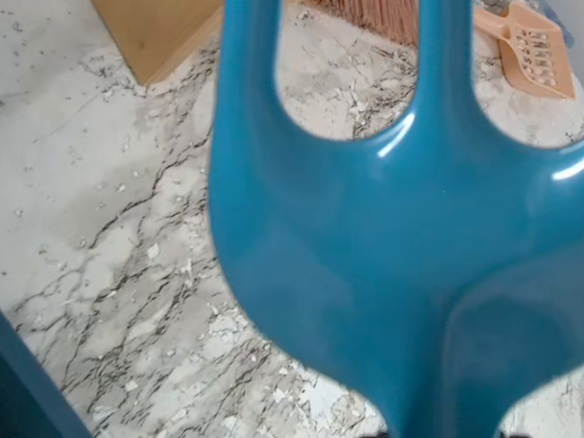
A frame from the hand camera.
sensor-to-surface at (14, 411) distance: 20cm
deeper object, the surface at (323, 82) vs the surface at (2, 22): The surface at (323, 82)
range to the surface at (119, 11): 28cm
the surface at (219, 326) ↔ the surface at (229, 417) distance: 4cm
the surface at (98, 67) camera distance: 29cm
